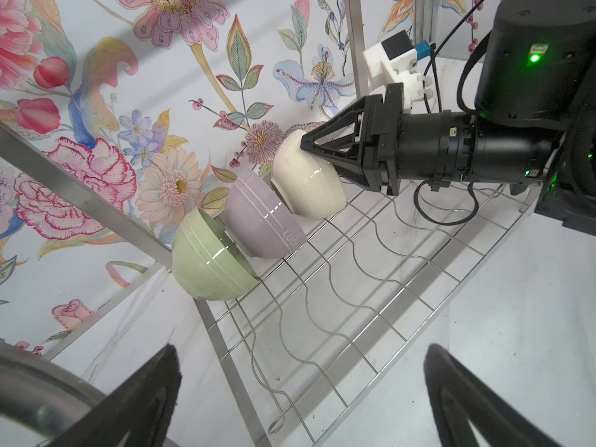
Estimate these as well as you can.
Question: Estimate the camera's range to pixel column 134, row 62.
Answer: Pixel column 134, row 62 has a depth from the camera of 349 mm.

Question: Estimate the camera's range to pixel column 460, row 414.
Answer: Pixel column 460, row 414 has a depth from the camera of 78 mm.

Question: Estimate the camera's range to pixel column 99, row 160.
Answer: Pixel column 99, row 160 has a depth from the camera of 378 mm.

